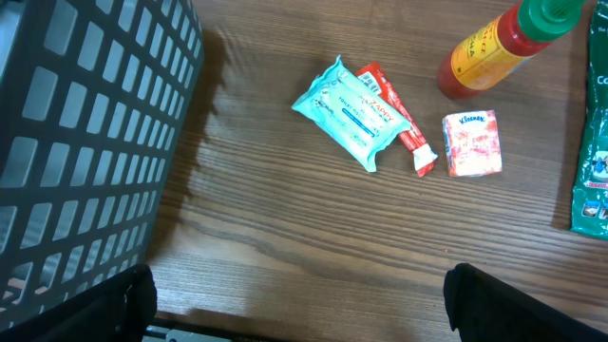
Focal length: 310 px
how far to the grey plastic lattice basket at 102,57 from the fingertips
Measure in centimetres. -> 18.9 cm
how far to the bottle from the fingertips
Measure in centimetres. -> 29.1 cm
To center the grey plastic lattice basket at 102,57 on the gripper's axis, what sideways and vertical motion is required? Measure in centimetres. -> left by 12.6 cm, then up by 5.2 cm
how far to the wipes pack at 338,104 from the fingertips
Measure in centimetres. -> 29.0 cm
